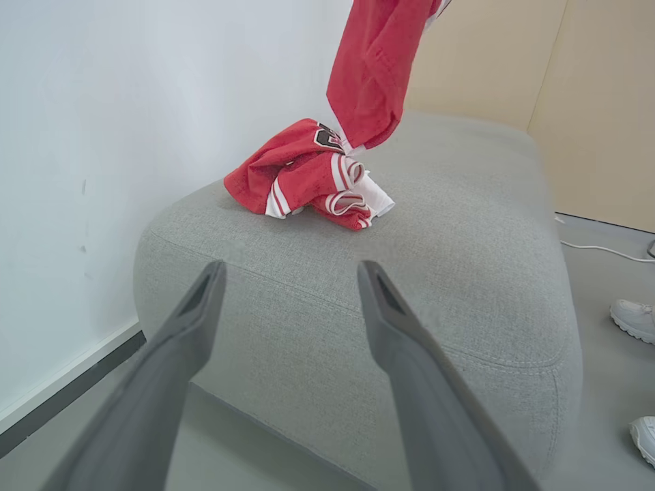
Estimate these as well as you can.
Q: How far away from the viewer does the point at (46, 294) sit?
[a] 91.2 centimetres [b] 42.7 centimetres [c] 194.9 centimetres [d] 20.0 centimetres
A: b
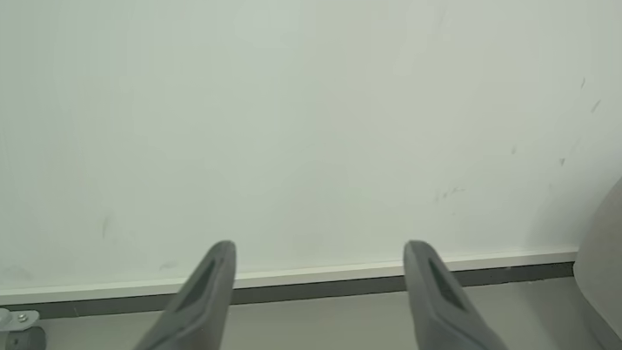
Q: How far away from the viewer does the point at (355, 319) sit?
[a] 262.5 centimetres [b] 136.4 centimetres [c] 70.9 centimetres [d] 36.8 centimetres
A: c
